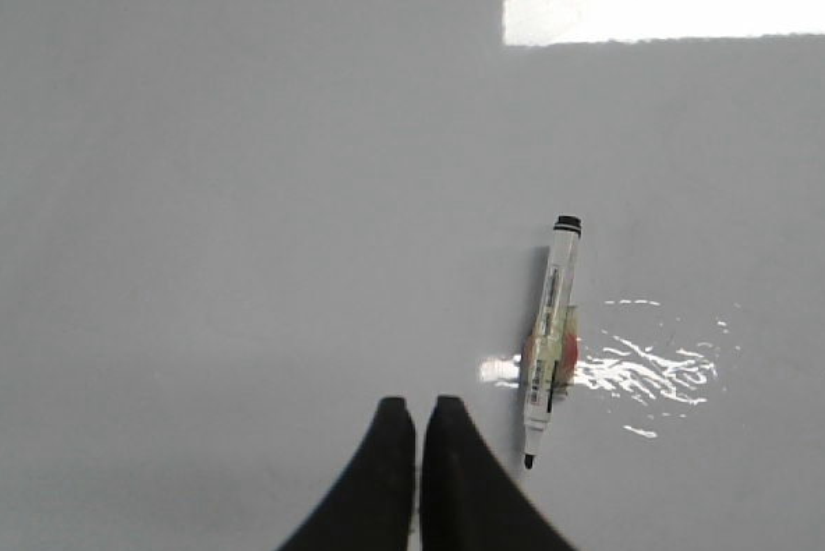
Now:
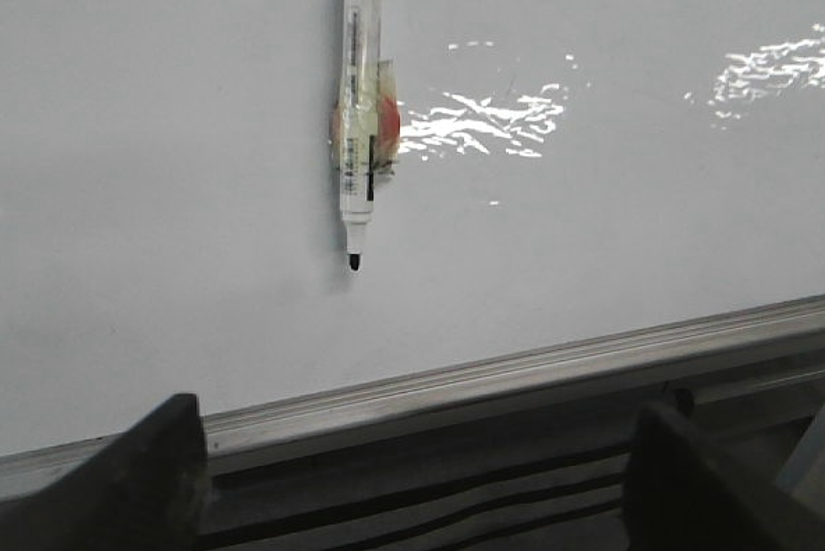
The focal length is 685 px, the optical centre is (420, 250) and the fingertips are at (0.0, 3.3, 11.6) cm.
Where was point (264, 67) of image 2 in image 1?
[481, 298]
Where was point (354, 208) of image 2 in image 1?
[535, 416]
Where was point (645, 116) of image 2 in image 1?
[787, 382]
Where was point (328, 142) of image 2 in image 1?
[519, 362]
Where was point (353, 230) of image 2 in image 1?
[531, 434]
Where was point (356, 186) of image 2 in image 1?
[539, 398]
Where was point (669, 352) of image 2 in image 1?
out of view
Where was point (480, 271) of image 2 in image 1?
[632, 493]
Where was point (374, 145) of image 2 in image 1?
[556, 368]
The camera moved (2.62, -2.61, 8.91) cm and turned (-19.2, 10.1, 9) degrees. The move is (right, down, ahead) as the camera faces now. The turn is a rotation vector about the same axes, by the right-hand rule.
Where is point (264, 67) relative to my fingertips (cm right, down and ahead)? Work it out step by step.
Match in image 1: (481, 298)
Lens distortion: small
With the camera's turn undone = (481, 298) rotated by (19.2, -10.1, -9) degrees = (348, 64)
Shift in x = 348 - 264 = 84 px
Pixels from centre = 348 - 420 = -72 px
Depth = (focal length * move right - pixels from centre * move ahead) / shift = (685 * 2.62 - (-72) * 8.91) / 84 = (1794.7 - (-641.52)) / 84 = 2436.22 / 84 = 29.0 cm
Right of the camera = (x - centre x) * depth / focal length = (264 - 420) * 29.0 / 685 = -6.6 cm
Down from the camera = (y - centre y) * depth / focal length = (67 - 250) * 29.0 / 685 = -7.7 cm
Offset = (right, down, depth) - fingertips = (-6.6, -7.7, 29.0) - (0.0, 3.3, 11.6) = (-6.6, -11.0, 17.4) cm
Between the fingers? no
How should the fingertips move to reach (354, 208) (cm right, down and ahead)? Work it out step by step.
Match in image 1: (535, 416)
Lens distortion: small
With the camera's turn undone = (535, 416) rotated by (19.2, -10.1, -9) degrees = (417, 173)
Shift in x = 417 - 354 = 63 px
Pixels from centre = 417 - 420 = -3 px
Depth = (focal length * move right - pixels from centre * move ahead) / shift = (685 * 2.62 - (-3) * 8.91) / 63 = (1794.7 - (-26.73)) / 63 = 1821.43 / 63 = 28.9 cm
Right of the camera = (x - centre x) * depth / focal length = (354 - 420) * 28.9 / 685 = -2.8 cm
Down from the camera = (y - centre y) * depth / focal length = (208 - 250) * 28.9 / 685 = -1.8 cm
Offset = (right, down, depth) - fingertips = (-2.8, -1.8, 28.9) - (0.0, 3.3, 11.6) = (-2.8, -5.1, 17.3) cm
Between the fingers? no
